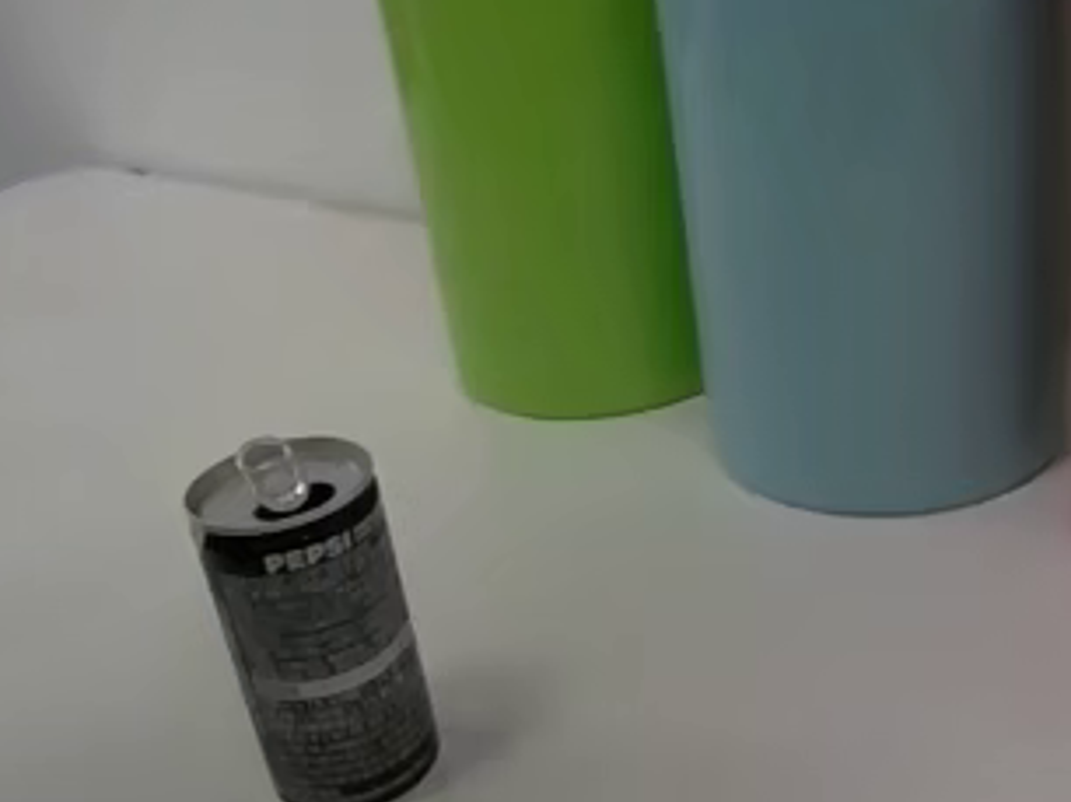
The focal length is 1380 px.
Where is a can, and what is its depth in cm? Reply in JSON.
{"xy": [306, 586], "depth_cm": 37.0}
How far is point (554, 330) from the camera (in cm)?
60.8
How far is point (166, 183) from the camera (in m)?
1.067
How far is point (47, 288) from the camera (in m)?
0.873
